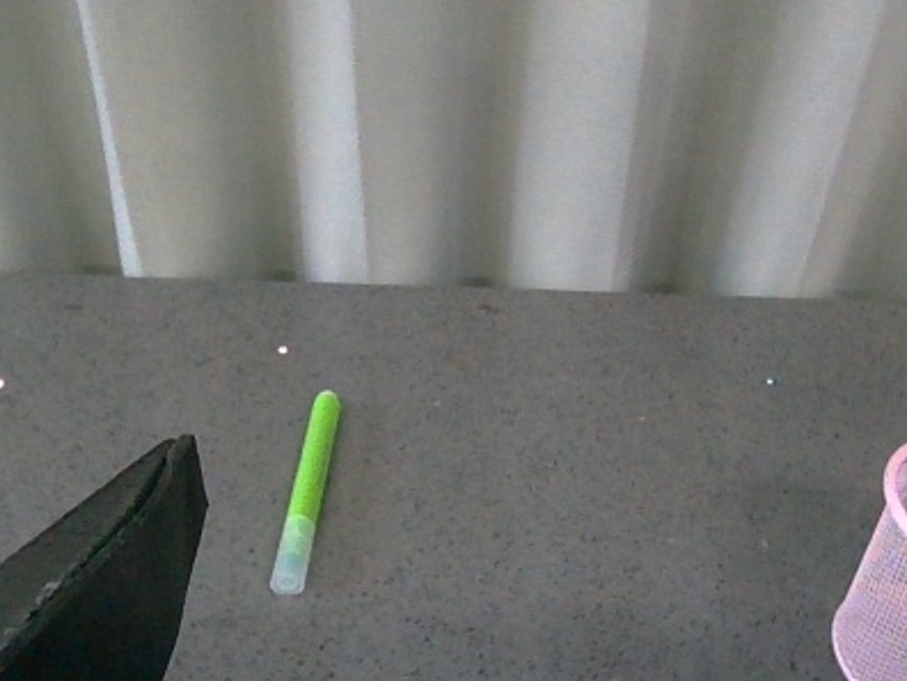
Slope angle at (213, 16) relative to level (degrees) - 87 degrees
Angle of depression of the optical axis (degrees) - 35 degrees
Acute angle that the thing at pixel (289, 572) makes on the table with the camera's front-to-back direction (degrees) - 1 degree
